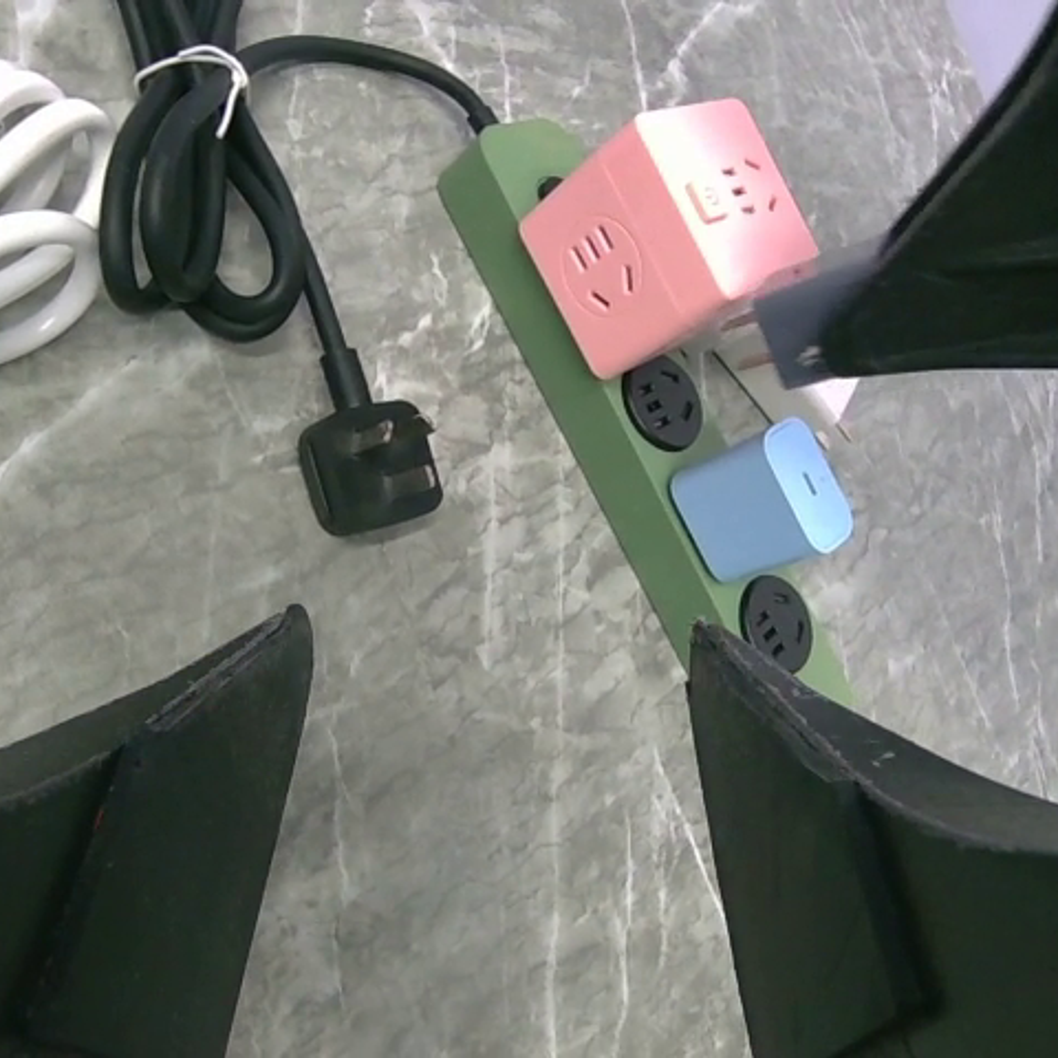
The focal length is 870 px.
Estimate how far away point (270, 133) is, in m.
0.276
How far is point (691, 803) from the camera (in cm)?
30.5
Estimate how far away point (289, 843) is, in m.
0.224
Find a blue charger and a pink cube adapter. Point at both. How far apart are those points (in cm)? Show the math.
Blue charger: pixel (763, 508), depth ≈ 26.8 cm
Pink cube adapter: pixel (675, 221), depth ≈ 24.1 cm
Gap across the image ≈ 8.6 cm
Depth gap = 26.8 - 24.1 = 2.7 cm
Total distance = √(gap across the image² + depth gap²) = √(8.6² + 2.7²) = 9.0 cm
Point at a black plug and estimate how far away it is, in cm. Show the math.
Pixel: (366, 457)
Edges: (306, 481), (431, 453)
Size in the image = √((431 - 306)² + (481 - 453)²) = 128 px
Real size ≈ 3.7 cm
Depth = focal length · real size / size in the image = 870 · 3.7 / 128 = 25.1 cm
